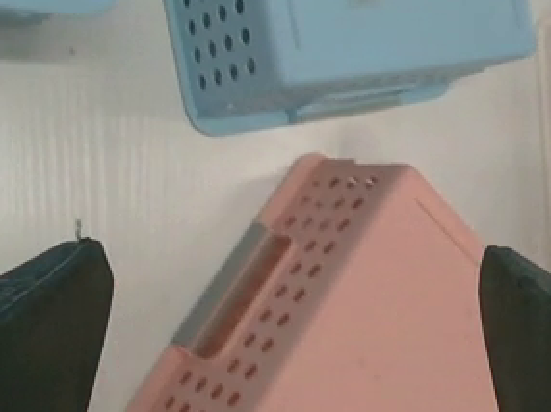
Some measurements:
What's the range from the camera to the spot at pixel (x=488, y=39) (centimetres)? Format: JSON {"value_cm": 41.9}
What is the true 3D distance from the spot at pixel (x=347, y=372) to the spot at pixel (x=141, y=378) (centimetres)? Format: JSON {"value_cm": 10.9}
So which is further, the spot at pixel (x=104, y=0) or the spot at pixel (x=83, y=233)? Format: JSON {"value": "spot at pixel (x=83, y=233)"}
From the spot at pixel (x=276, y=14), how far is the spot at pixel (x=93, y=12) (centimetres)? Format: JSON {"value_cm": 8.7}
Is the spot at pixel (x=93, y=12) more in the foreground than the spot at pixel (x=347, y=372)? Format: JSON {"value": true}
